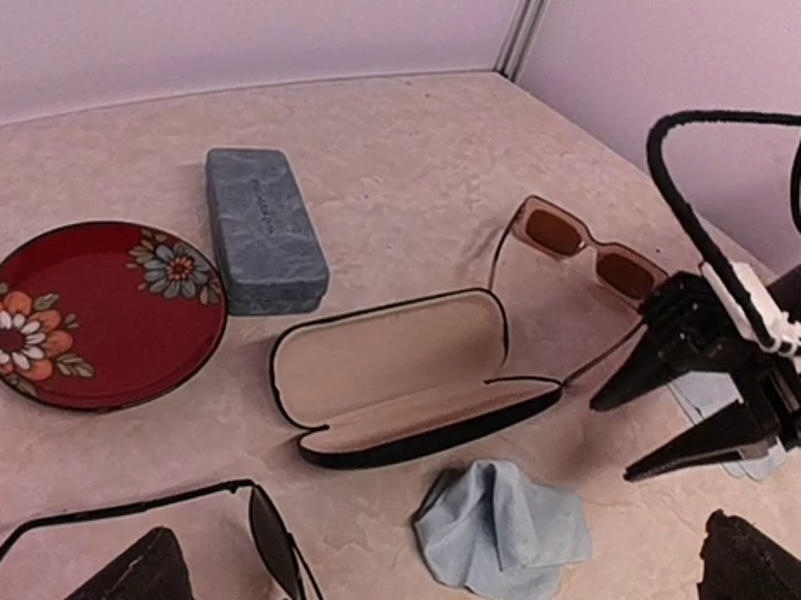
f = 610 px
Work out how far the light blue cloth at column 496, row 533 is from the camera's viewpoint. ~312 mm
